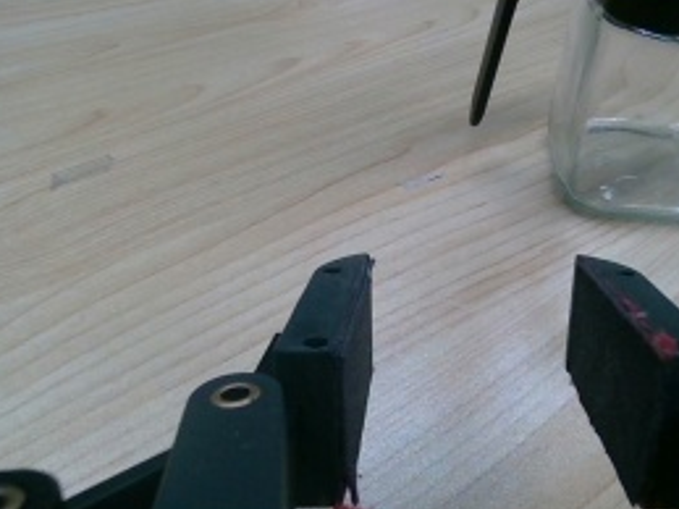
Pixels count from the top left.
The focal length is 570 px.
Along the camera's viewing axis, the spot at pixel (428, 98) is 10 inches out.
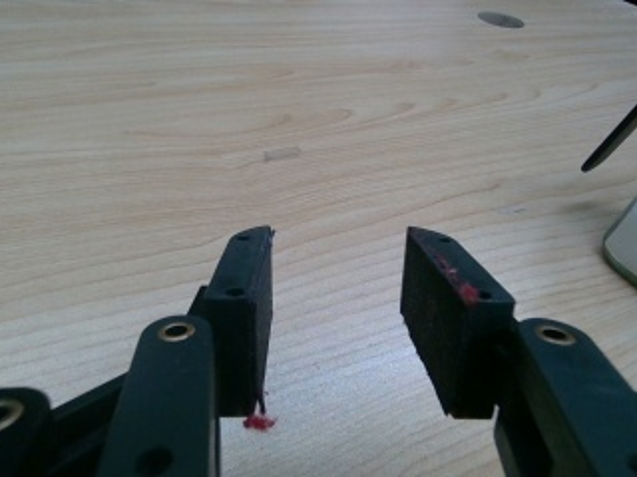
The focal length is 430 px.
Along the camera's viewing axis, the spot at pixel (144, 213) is 8 inches out.
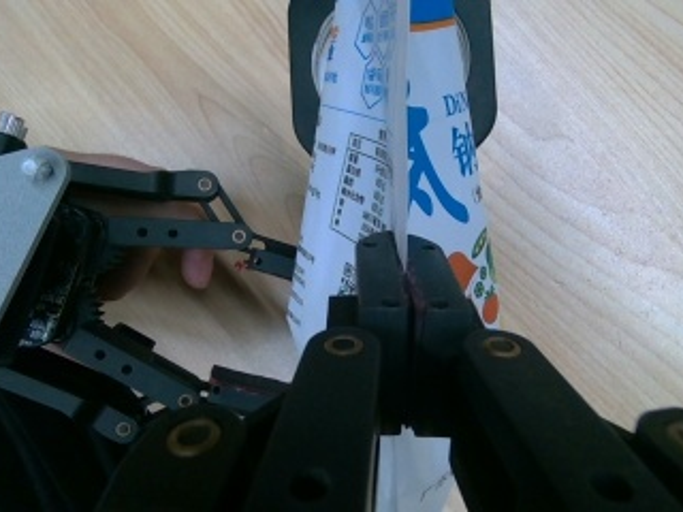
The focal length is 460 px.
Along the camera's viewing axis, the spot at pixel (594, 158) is 9 inches out.
